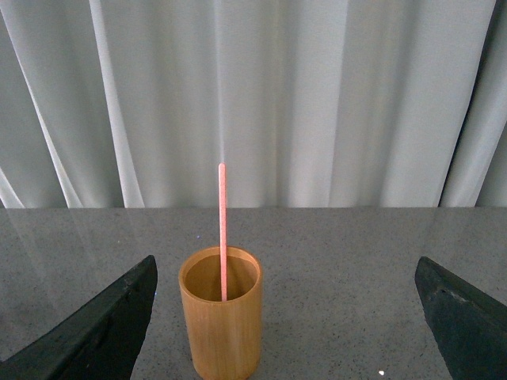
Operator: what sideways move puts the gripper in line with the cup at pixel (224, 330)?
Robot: It comes to 3.5 cm left.
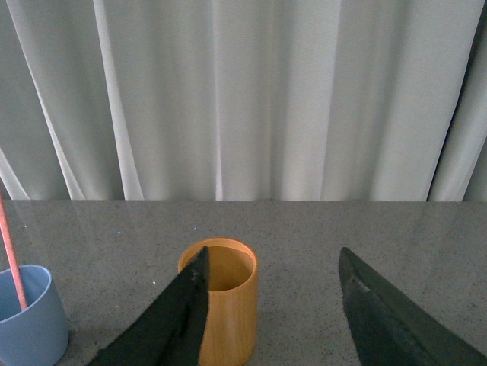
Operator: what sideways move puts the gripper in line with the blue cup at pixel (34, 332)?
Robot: It comes to 21.9 cm left.
